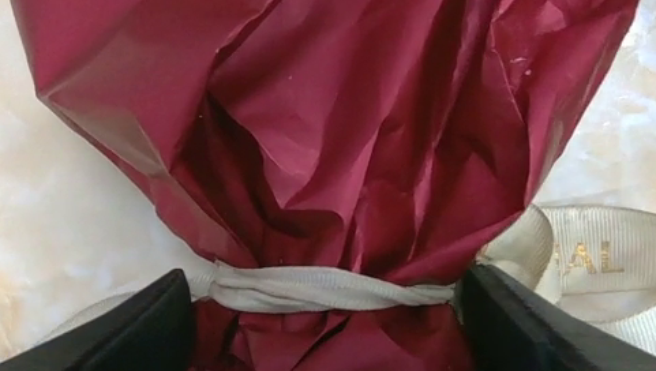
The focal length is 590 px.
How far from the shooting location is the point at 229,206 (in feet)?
0.386

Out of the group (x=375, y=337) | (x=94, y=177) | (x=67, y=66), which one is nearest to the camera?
(x=375, y=337)

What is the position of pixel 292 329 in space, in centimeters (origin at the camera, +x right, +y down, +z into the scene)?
(-0.7, 2.8, 11.4)

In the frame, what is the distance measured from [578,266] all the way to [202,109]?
0.356 feet

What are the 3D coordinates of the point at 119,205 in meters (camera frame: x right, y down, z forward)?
(-0.064, 0.006, 0.182)

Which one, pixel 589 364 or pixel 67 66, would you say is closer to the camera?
pixel 589 364

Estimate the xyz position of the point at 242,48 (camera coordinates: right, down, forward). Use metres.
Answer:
(-0.016, -0.025, 0.110)

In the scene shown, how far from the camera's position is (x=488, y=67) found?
0.373ft

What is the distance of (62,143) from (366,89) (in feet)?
0.379

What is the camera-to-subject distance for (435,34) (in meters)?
0.116

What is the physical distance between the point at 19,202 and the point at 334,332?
12.5 centimetres

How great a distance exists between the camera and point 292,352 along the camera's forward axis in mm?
109

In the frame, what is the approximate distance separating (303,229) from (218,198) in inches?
0.71

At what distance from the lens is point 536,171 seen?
116 millimetres

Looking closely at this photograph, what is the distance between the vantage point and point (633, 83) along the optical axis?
0.169 meters

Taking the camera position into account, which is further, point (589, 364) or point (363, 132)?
point (363, 132)

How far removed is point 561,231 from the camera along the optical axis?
0.526 feet

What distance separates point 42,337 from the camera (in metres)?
0.181

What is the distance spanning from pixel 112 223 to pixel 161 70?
3.36 inches

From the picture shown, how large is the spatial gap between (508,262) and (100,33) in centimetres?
10.7

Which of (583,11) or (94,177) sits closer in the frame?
(583,11)

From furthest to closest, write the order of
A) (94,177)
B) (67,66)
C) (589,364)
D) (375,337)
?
(94,177), (67,66), (375,337), (589,364)

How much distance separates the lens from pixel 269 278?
0.378 feet
